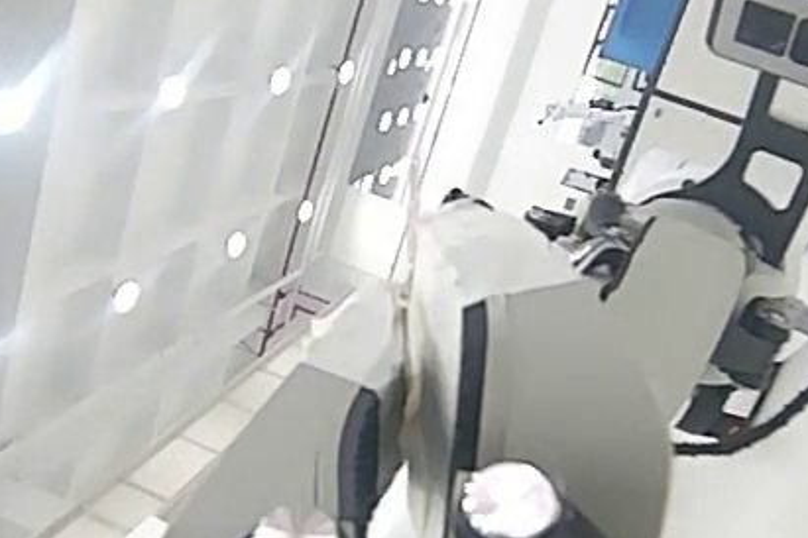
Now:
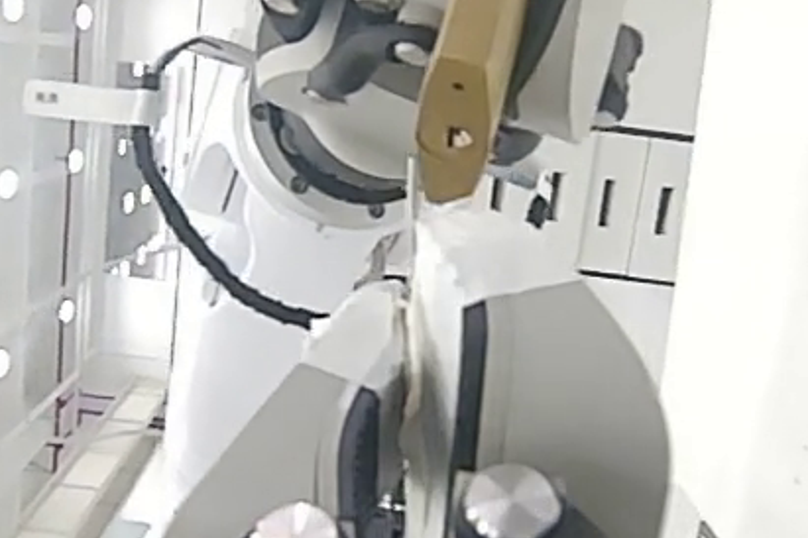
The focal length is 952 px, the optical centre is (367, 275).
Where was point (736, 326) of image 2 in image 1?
out of view
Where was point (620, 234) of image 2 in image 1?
out of view
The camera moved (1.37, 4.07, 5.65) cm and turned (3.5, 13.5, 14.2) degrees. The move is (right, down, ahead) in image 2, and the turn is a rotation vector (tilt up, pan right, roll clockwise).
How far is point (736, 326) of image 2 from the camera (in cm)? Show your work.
Match in image 1: out of view, so can't triangulate
Depth by eye: about 52.3 cm
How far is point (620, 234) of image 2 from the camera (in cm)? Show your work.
Match in image 1: out of view, so can't triangulate
Depth by eye: about 204.4 cm
